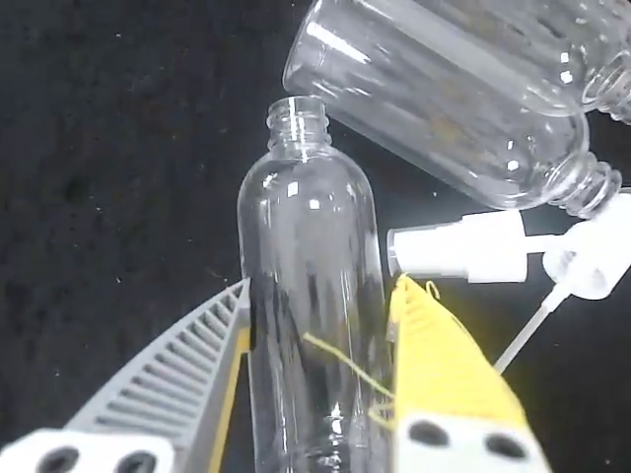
[request] From where the camera stands, is the point at (498, 434) or the uncapped bottle @ (311, 227) closer?
(1) the uncapped bottle @ (311, 227) (2) the point at (498, 434)
[reply] (2)
[request] Say how much deeper the point at (625, 152) sits than the point at (410, 318).
(1) 2 in (2) 1 in (3) 3 in
[reply] (3)
[request] What depth would a depth sensor at the camera report for the point at (417, 125)?
(1) 10 in (2) 6 in
[reply] (2)
